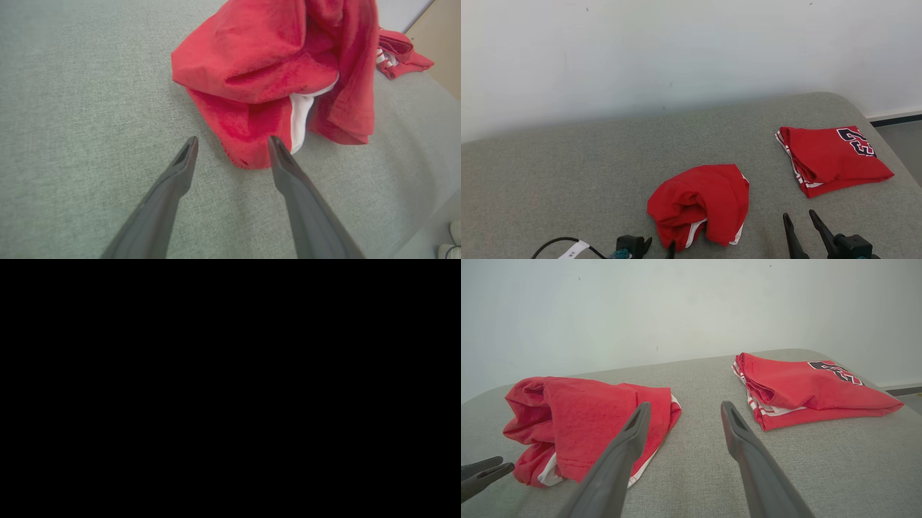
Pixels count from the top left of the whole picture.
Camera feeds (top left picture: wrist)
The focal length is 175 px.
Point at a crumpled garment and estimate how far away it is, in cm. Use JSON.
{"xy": [259, 65], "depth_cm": 9.5}
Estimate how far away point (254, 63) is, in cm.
9.4
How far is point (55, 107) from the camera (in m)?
0.13
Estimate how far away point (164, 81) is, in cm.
16.7
